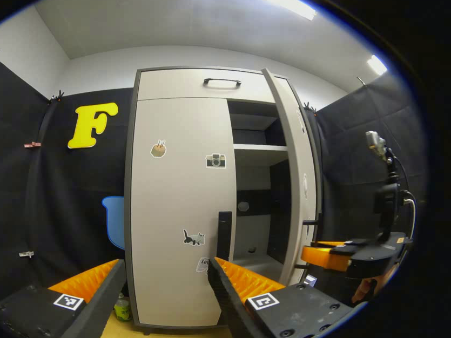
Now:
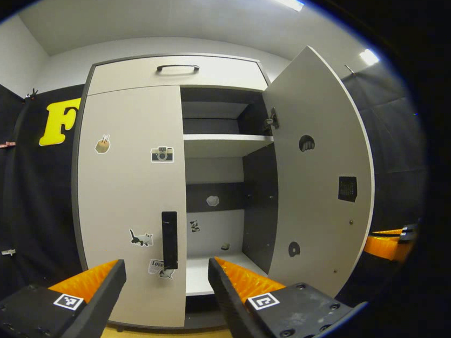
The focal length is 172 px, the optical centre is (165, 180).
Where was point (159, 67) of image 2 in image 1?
[205, 80]
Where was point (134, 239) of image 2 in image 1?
[187, 239]
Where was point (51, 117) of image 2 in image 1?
[80, 121]
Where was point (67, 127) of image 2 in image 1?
[98, 131]
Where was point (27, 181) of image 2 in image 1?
[52, 182]
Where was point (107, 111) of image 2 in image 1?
[160, 117]
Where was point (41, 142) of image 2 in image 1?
[70, 144]
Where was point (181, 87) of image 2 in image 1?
[228, 100]
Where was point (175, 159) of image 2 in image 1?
[227, 166]
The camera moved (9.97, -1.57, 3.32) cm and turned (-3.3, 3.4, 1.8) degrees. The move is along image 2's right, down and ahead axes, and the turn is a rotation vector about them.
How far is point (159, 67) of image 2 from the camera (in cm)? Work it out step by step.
Same point in image 1: (205, 80)
Lens distortion: too large to triangulate
Depth by eye: about 38.0 cm
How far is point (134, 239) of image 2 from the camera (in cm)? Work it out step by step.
Same point in image 1: (187, 239)
Lens distortion: too large to triangulate
Depth by eye: about 35.9 cm
